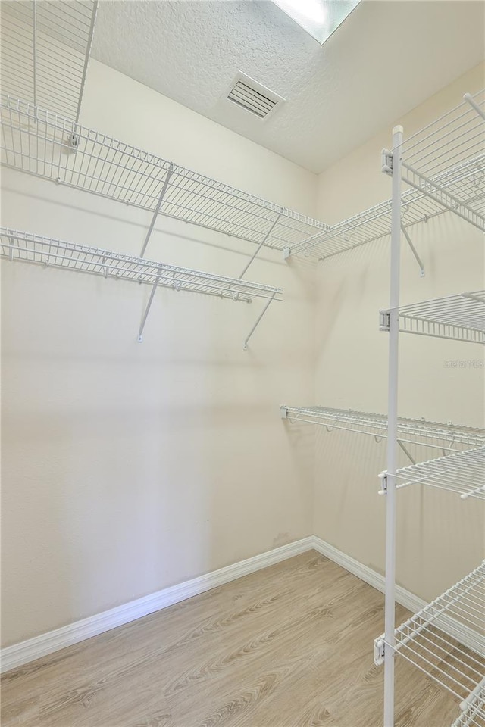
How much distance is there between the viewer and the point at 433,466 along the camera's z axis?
1.05 metres

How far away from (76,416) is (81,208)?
2.90ft

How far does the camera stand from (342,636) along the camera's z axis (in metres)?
1.44

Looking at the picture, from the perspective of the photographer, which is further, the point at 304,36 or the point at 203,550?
the point at 203,550

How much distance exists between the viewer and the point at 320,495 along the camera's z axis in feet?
7.02

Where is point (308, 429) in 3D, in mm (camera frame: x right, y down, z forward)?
(426, 431, 2156)

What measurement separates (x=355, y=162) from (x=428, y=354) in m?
1.25

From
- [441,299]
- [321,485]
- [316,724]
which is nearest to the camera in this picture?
[441,299]

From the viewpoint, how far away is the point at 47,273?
134 centimetres

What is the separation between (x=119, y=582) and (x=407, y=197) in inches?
84.1

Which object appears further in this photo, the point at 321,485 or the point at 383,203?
the point at 321,485

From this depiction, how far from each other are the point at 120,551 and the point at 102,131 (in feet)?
6.14

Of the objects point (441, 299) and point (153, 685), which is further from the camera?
point (153, 685)

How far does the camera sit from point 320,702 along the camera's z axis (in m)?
1.16

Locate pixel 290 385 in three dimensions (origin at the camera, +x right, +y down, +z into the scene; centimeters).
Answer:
(30, 14, 209)

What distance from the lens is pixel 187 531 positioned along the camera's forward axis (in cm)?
167

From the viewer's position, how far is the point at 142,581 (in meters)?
1.54

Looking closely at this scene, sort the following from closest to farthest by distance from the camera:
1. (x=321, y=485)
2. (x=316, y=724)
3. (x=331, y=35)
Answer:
(x=316, y=724) → (x=331, y=35) → (x=321, y=485)

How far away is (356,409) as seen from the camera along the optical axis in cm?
193

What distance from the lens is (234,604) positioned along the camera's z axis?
1.62m

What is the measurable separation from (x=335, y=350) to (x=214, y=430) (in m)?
0.90

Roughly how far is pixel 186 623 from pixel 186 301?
59.2 inches

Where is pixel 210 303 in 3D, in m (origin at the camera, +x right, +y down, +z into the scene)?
(-0.17, -0.32, 1.76)
